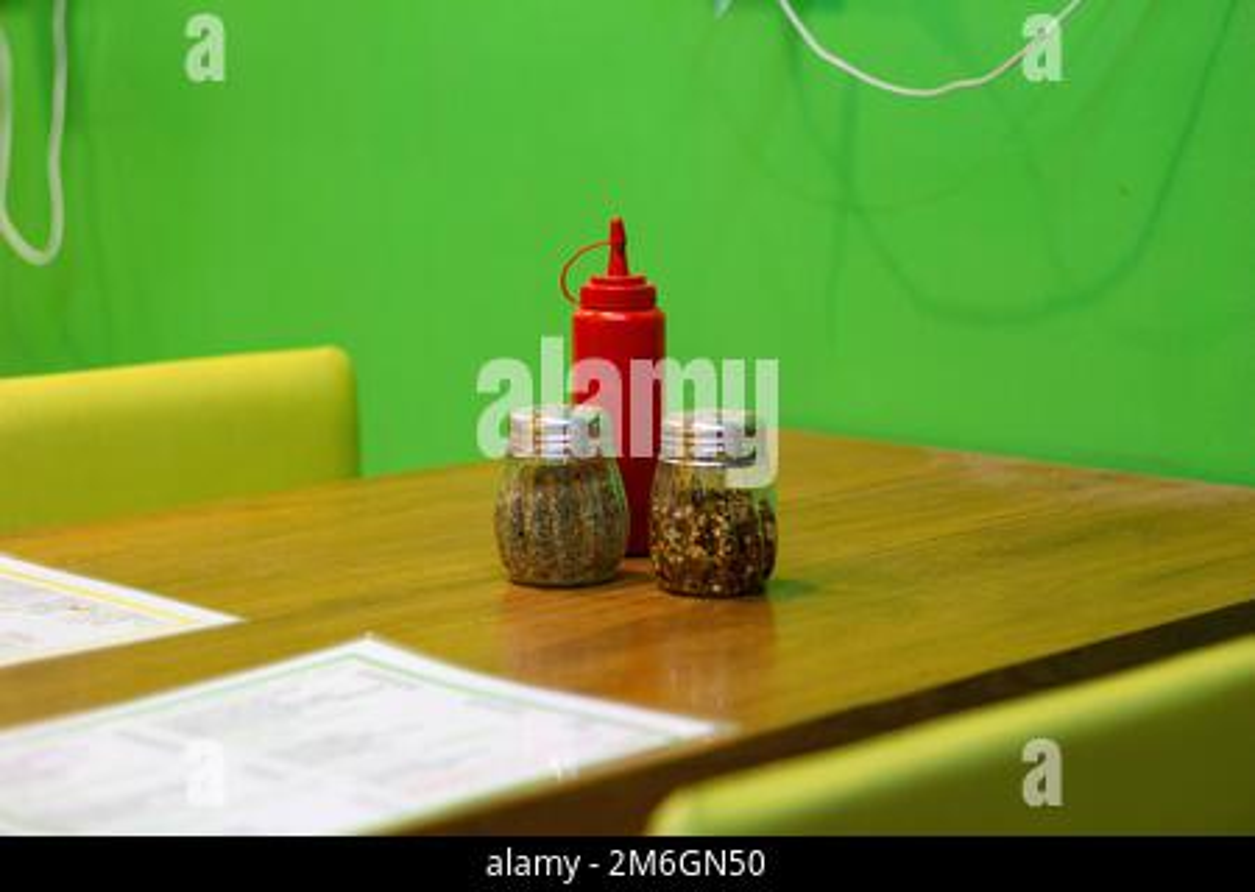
the glass shaker located at (x=712, y=505) camera range - 1.8 metres
front-most of the point at (x=601, y=751), the red squeeze bottle located at (x=617, y=344) - The point at (x=601, y=751)
the red bottle cap located at (x=612, y=280) ↔ the glass shaker located at (x=712, y=505) distance - 0.2 metres
